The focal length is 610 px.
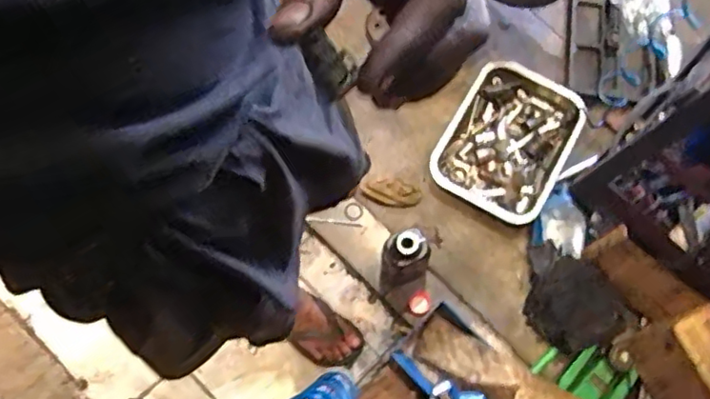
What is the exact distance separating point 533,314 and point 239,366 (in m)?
0.614

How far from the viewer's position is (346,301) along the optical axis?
4.253 ft

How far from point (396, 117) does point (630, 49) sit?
58.2cm

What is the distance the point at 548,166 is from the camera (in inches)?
51.87

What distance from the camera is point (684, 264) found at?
1.088 m

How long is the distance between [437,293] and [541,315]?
0.726ft

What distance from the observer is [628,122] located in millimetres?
1321

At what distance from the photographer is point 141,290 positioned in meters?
0.400

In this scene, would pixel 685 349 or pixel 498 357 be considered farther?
pixel 498 357

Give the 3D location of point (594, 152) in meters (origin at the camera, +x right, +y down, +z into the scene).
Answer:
(0.552, -0.107, 1.355)

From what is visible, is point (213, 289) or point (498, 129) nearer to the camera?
point (213, 289)

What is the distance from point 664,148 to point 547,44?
58.6 cm

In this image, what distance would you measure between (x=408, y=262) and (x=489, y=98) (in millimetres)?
489

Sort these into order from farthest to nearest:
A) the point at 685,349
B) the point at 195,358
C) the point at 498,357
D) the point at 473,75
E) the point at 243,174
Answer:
the point at 473,75 → the point at 498,357 → the point at 685,349 → the point at 195,358 → the point at 243,174

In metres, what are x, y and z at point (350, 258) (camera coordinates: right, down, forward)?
(-0.005, 0.129, 1.344)

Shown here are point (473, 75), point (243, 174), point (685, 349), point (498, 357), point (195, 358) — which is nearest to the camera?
point (243, 174)

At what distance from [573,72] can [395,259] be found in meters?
0.686

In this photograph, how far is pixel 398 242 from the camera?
1118mm

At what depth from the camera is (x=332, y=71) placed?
211 millimetres

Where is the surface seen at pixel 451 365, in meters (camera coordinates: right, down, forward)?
(0.196, 0.330, 1.199)

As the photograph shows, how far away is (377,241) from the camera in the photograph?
1354 mm

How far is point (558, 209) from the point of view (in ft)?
4.148

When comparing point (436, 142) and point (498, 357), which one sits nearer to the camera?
point (498, 357)
